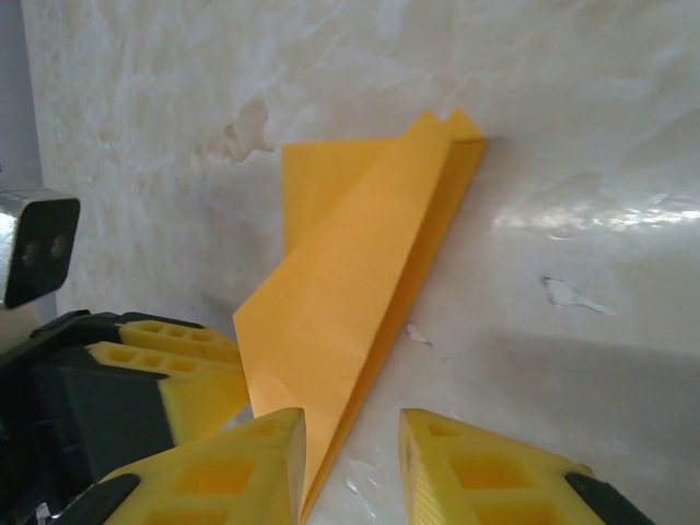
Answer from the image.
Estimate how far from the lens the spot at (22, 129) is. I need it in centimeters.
Its depth is about 59 cm.
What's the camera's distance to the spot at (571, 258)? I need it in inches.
Approximately 4 in.
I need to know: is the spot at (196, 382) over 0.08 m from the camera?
Yep.
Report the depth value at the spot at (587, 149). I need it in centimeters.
It's roughly 10 cm from the lens.
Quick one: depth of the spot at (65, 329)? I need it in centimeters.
It's about 18 cm away.
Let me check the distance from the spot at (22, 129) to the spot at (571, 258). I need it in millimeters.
That's roughly 733 mm.
